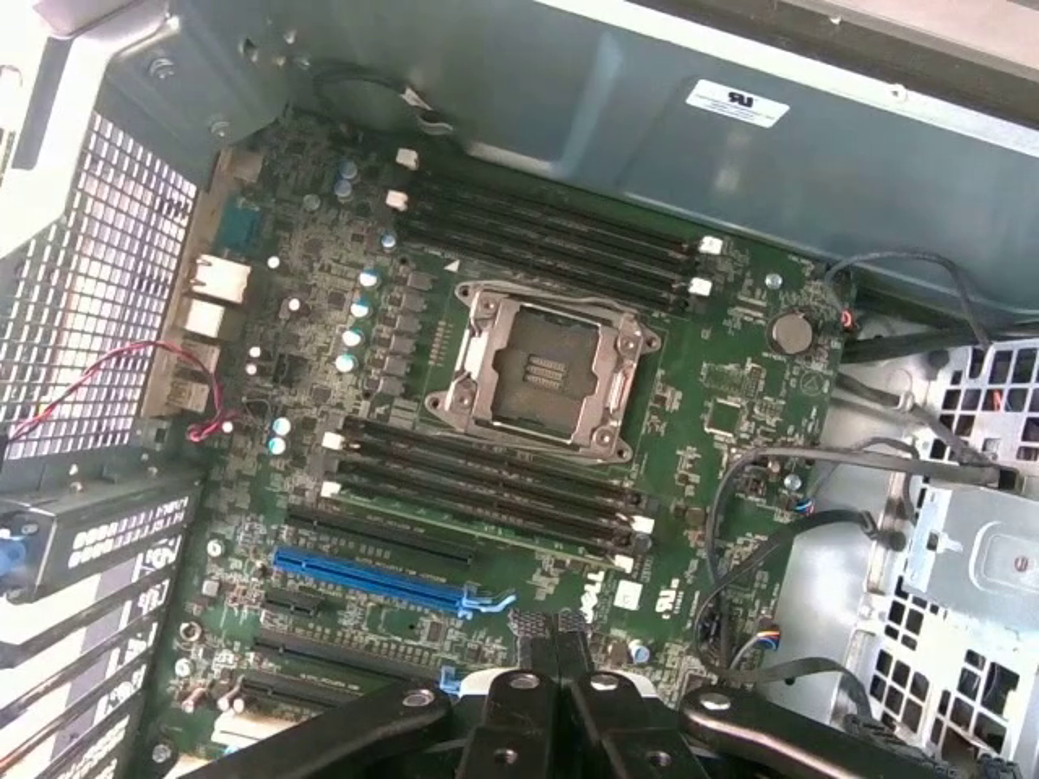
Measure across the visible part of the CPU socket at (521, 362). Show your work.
Actual size ≈ 8.4 cm
Edges: (461, 347), (629, 391)
Apparent size = √((629 - 461)² + (391 - 347)²) = 174 px
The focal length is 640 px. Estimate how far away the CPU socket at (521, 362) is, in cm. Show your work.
Depth = focal length × actual size / apparent size = 640 × 8.4 / 174 = 30.9 cm
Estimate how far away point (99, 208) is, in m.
0.209
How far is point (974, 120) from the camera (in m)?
0.173
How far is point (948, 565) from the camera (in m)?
0.243
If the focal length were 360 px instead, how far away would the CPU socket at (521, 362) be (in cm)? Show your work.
Depth = focal length × actual size / apparent size = 360 × 8.4 / 174 = 17.4 cm
